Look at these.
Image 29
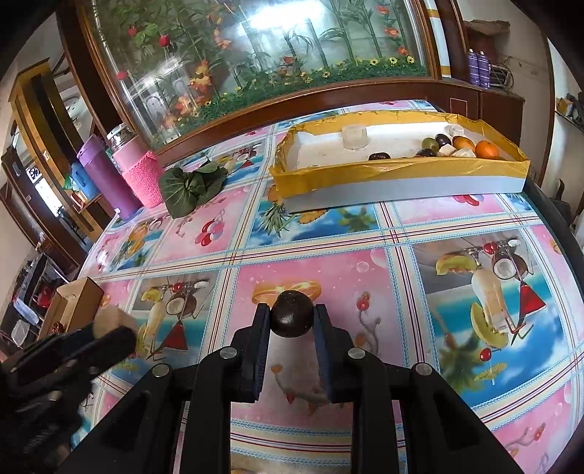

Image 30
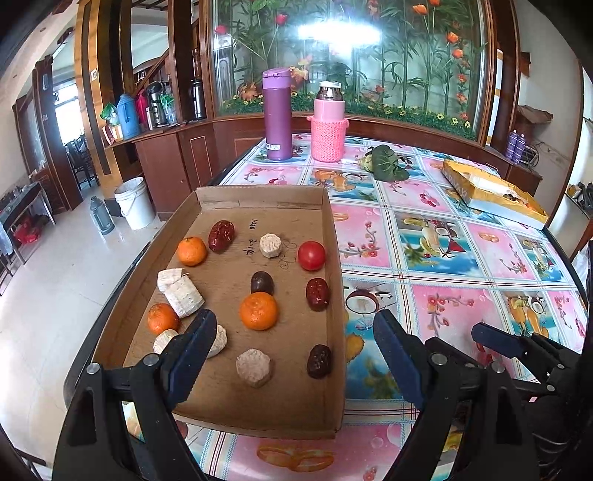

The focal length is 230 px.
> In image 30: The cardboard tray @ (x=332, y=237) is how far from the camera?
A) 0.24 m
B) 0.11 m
A)
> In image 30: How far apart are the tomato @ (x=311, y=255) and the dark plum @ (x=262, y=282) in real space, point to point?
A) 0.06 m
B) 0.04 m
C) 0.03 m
A)
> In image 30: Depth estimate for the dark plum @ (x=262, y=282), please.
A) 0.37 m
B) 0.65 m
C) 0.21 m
C)
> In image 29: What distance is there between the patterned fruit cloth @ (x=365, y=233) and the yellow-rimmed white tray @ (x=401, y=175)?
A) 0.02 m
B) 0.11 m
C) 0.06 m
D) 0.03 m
C)
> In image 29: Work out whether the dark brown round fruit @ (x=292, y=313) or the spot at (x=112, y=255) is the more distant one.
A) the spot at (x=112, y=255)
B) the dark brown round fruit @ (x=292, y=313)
A)
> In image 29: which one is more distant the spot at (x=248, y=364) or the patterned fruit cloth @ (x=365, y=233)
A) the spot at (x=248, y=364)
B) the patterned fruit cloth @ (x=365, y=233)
B)
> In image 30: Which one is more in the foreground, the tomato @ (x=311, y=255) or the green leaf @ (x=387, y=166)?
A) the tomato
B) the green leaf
A)
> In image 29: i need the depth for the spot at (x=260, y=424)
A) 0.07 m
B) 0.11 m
B)
